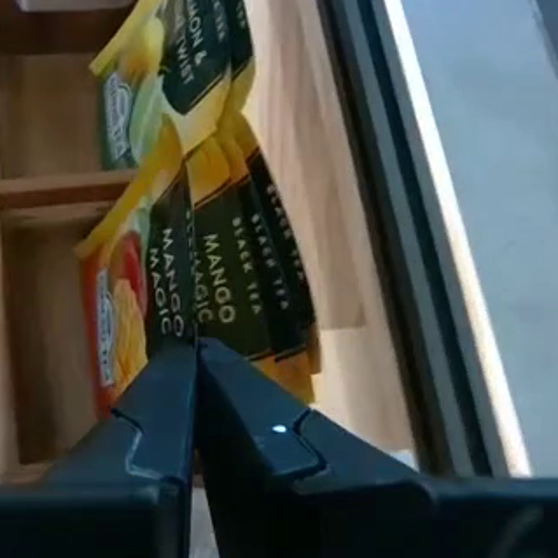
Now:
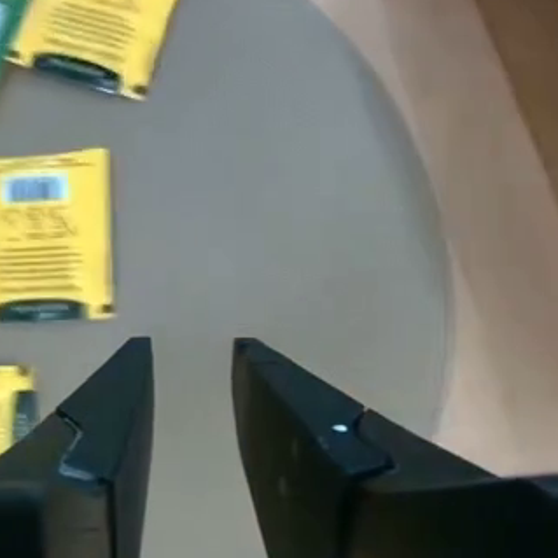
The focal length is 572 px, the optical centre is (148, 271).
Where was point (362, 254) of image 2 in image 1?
out of view
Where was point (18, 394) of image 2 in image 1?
out of view
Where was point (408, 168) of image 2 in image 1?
out of view
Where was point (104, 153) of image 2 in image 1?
out of view
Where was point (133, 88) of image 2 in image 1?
out of view
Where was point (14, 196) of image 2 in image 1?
out of view
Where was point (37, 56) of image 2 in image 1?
out of view
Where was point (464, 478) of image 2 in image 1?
on the gripper
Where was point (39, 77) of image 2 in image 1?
out of view
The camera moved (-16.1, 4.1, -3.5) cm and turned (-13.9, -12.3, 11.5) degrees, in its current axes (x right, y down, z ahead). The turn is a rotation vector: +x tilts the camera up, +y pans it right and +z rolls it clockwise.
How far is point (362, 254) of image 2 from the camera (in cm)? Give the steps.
In image 1: out of view, so can't triangulate
Depth by eye ~ 24.0 cm
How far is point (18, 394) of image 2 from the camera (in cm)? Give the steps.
In image 1: out of view, so can't triangulate
Depth by eye ~ 25.1 cm
